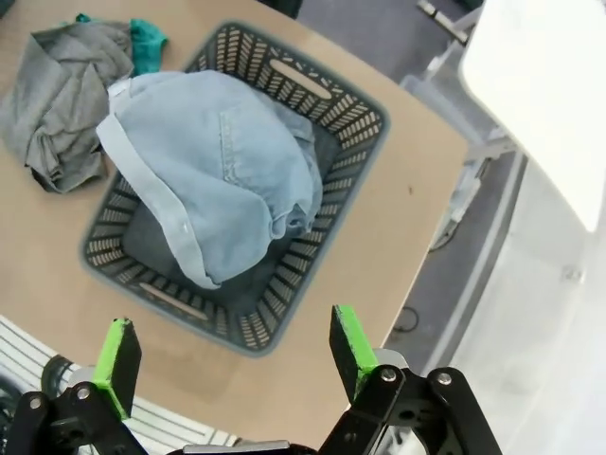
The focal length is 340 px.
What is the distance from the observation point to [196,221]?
27.7 cm

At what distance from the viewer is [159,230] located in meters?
0.41

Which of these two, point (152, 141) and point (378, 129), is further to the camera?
point (378, 129)

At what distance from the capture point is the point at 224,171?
29.7 cm

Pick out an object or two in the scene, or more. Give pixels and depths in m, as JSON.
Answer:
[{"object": "basketed denim bottoms", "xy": [208, 162], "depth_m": 0.290}]

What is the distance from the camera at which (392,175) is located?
1.622 feet

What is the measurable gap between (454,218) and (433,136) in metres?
1.14

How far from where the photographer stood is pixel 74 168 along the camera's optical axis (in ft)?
1.19

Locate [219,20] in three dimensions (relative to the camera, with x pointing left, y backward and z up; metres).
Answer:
(0.121, -0.422, 0.309)

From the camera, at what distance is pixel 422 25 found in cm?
150.7

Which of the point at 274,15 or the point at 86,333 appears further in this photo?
the point at 274,15

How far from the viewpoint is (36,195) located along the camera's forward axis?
1.207 feet

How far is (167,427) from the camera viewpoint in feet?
1.62

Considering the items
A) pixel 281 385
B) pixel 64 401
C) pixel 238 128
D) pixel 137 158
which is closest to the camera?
pixel 64 401

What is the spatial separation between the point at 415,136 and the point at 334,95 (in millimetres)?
192

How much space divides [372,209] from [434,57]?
1469mm

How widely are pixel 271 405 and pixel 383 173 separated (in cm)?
37.7

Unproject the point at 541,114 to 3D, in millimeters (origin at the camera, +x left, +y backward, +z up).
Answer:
(-534, -605, 267)
